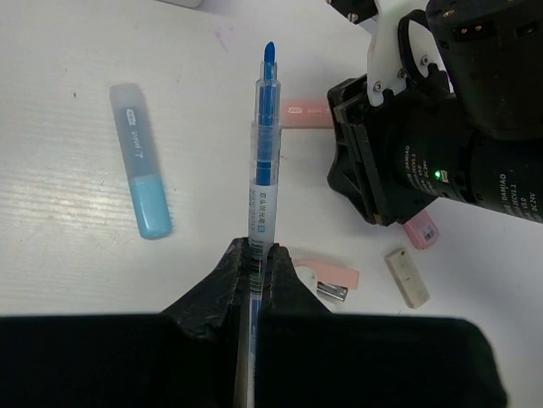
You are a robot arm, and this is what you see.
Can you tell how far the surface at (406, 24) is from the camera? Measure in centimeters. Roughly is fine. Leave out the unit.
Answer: 20
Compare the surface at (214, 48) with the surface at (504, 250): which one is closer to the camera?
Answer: surface at (214, 48)
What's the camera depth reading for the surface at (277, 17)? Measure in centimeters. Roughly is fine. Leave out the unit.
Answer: 35
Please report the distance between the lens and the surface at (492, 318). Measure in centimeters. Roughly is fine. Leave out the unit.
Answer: 38
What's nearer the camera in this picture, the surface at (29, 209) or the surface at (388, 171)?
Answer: surface at (388, 171)
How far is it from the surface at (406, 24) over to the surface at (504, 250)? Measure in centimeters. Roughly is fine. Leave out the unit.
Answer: 30
